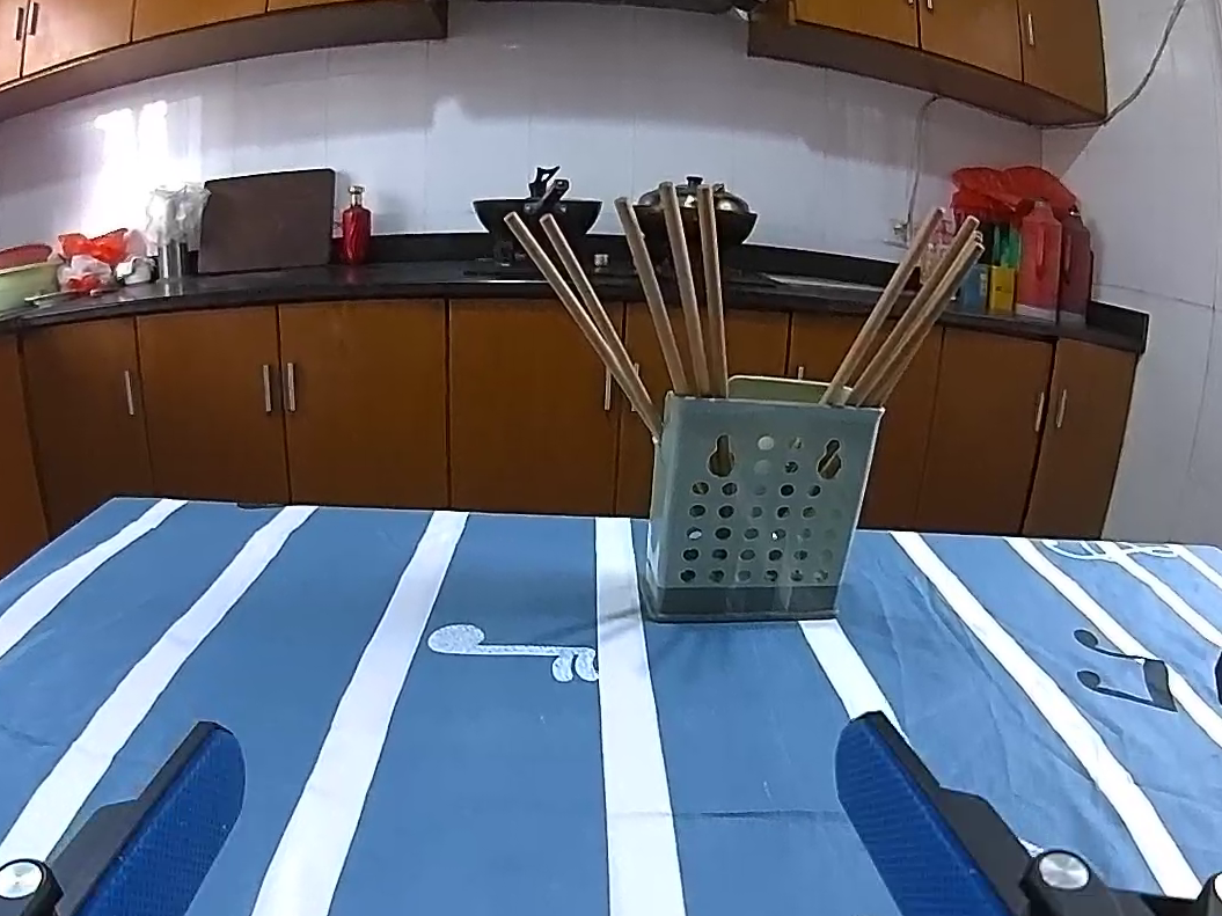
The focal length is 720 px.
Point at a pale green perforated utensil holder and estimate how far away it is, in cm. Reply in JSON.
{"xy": [759, 474], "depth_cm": 40.2}
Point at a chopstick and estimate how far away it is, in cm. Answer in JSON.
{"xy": [616, 364], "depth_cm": 38.3}
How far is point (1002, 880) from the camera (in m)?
0.06
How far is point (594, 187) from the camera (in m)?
1.89
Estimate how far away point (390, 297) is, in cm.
145.5
